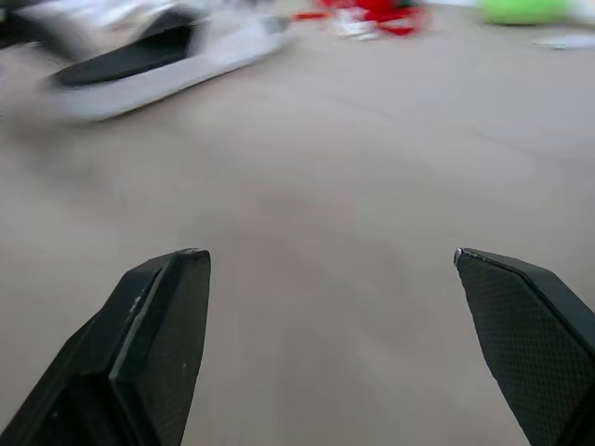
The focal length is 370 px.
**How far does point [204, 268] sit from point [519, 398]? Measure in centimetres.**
7.6 centimetres

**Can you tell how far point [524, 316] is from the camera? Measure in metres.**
0.071 metres

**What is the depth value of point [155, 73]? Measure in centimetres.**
30.7 centimetres

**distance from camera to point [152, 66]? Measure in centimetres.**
30.3 centimetres

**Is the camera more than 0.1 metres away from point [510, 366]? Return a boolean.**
False

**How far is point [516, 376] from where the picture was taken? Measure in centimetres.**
7.5 centimetres

